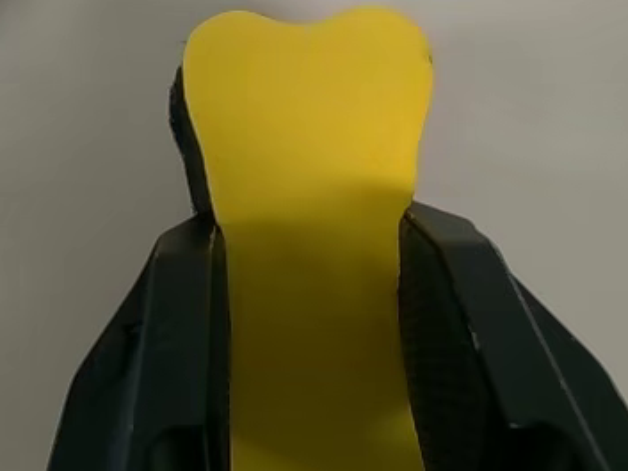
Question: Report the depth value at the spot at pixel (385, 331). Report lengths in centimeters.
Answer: 9.4 centimeters

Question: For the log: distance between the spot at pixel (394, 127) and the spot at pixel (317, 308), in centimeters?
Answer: 2.6 centimeters

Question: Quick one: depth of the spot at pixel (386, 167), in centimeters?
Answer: 9.4 centimeters

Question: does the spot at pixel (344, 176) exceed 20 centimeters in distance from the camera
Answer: no

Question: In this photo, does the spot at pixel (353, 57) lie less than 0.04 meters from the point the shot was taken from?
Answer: no

